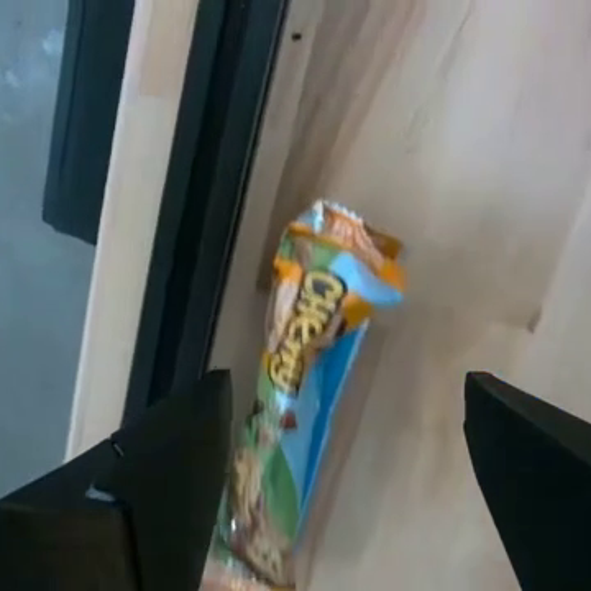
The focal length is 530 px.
Suppose the picture is reflected across a vertical line. Would the black frame rail at (x=201, y=196) then sit to the left or right of the granola bar at (x=304, y=378)? Return JSON.
Answer: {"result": "right"}
If the granola bar at (x=304, y=378) were mistakenly moved to exactly where the black frame rail at (x=201, y=196) is, would it shift to the left or right? Return JSON.
Answer: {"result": "left"}
